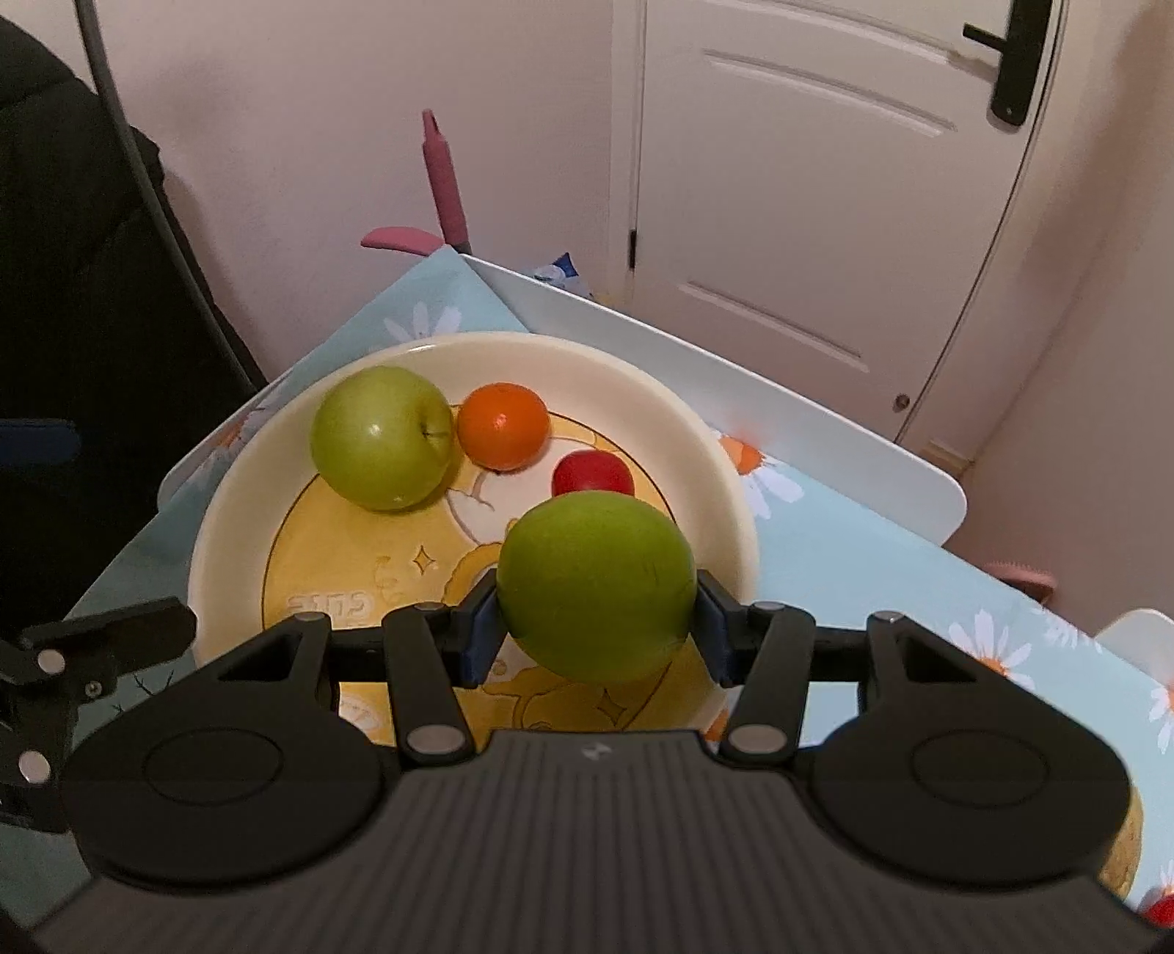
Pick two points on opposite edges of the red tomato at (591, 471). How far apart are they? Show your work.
True span ≈ 2.8 cm
Edges: (552, 473), (630, 471)
Span in the image = √((630 - 552)² + (473 - 471)²) = 78 px
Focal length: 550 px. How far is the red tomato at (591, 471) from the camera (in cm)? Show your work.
Depth = focal length × true span / span in the image = 550 × 2.8 / 78 = 19.7 cm
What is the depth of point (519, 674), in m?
0.169
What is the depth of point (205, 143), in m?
0.431
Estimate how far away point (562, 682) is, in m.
0.167
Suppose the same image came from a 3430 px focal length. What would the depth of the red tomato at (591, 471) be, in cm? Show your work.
Depth = focal length × true span / span in the image = 3430 × 2.8 / 78 = 123.1 cm
